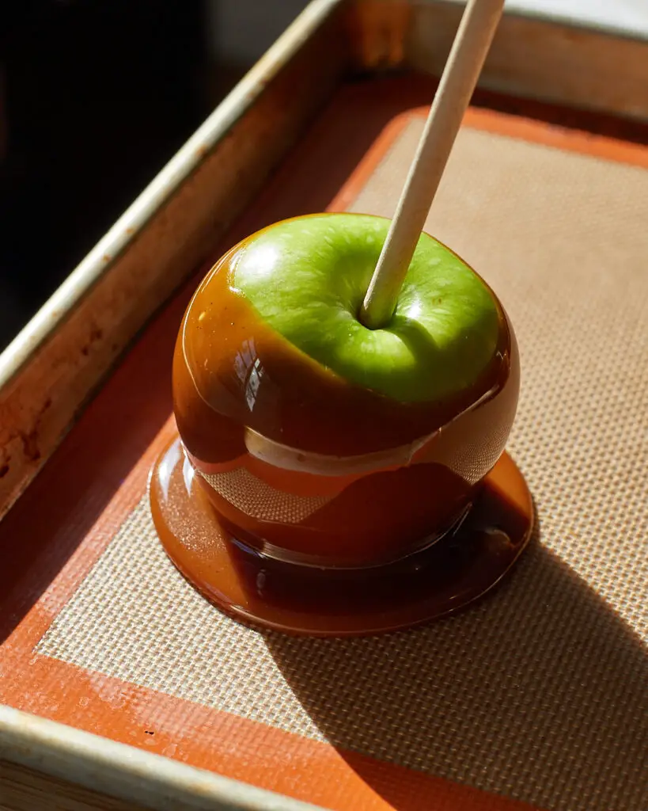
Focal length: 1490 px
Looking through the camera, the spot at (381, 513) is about 13 inches away.
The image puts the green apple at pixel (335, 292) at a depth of 13 inches.
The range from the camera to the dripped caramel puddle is 14 inches.
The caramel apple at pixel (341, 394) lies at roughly 13 inches from the camera.
